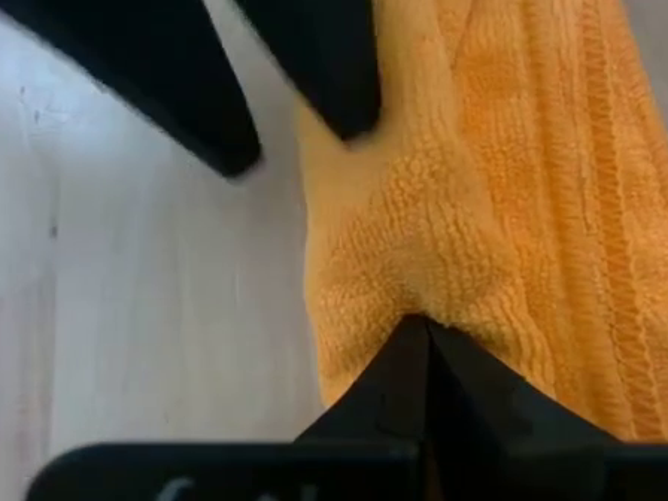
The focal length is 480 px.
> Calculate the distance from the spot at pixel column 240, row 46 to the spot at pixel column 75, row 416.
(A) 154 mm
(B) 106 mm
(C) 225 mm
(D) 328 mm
B
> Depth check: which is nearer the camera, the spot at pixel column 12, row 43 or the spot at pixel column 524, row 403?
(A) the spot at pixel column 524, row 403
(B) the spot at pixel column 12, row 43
A
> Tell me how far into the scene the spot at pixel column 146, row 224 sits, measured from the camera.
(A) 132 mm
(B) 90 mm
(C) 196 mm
A
